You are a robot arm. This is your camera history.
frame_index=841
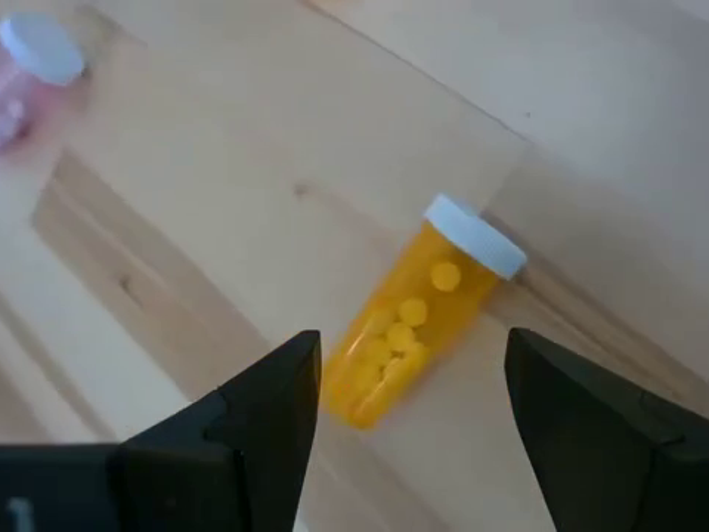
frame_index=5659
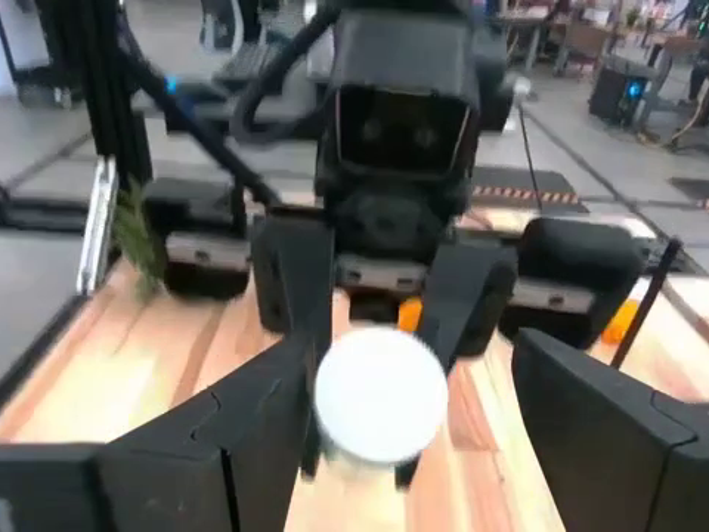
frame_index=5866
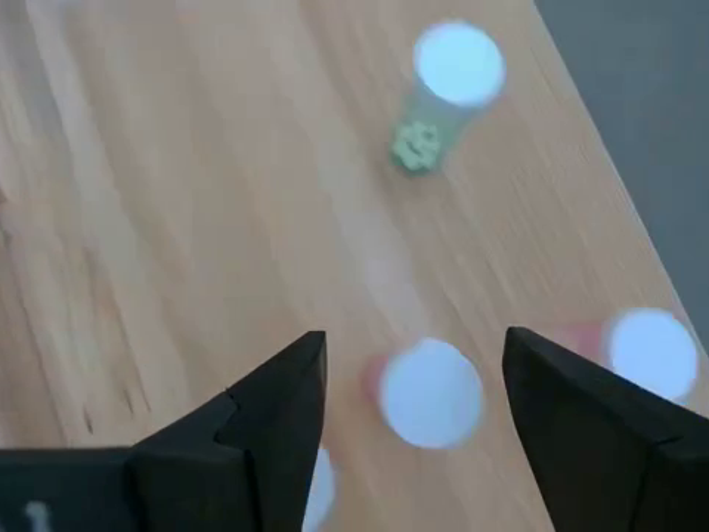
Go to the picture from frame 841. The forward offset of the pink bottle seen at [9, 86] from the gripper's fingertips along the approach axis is 104 millimetres.
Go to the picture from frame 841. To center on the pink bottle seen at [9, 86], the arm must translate left.
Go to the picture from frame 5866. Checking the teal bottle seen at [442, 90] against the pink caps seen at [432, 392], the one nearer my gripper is the pink caps.
